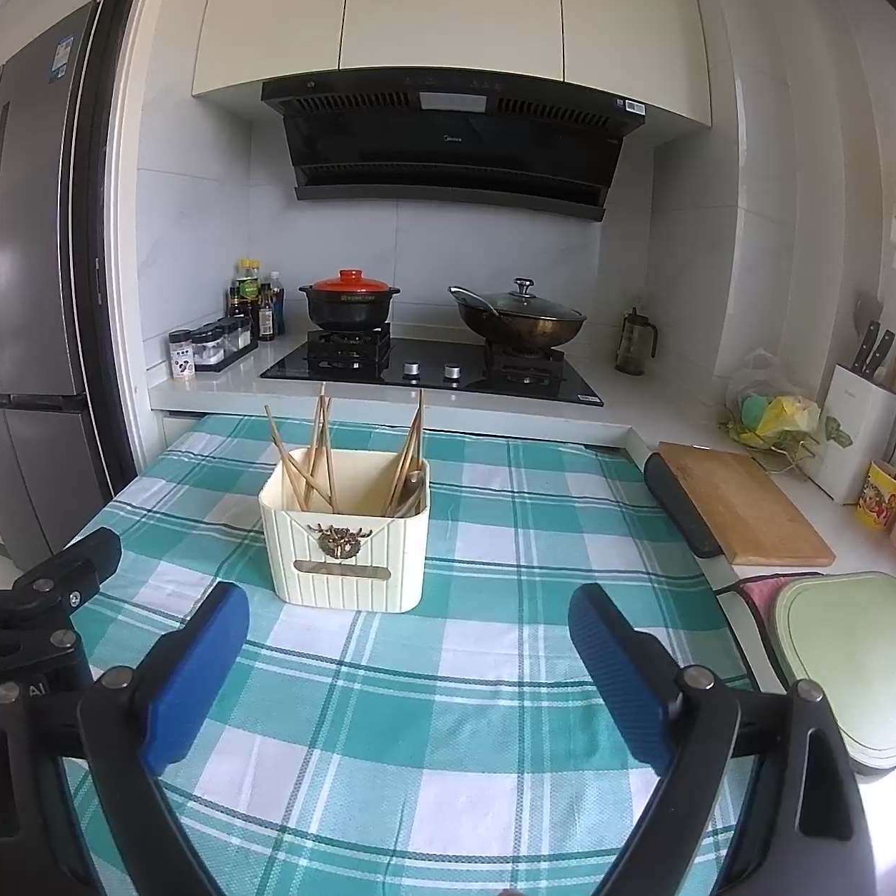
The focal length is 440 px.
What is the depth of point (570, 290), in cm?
120.1
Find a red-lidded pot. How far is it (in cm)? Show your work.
Pixel: (345, 303)
Endpoints: (307, 300), (390, 300)
Apparent size = 390 − 307 = 83 px
True size ≈ 19.9 cm
Depth = focal length × true size / apparent size = 440 × 19.9 / 83 = 105.5 cm
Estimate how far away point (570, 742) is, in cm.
30.2
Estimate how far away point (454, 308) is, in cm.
127.5
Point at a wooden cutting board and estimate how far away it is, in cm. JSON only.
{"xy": [758, 526], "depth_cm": 44.8}
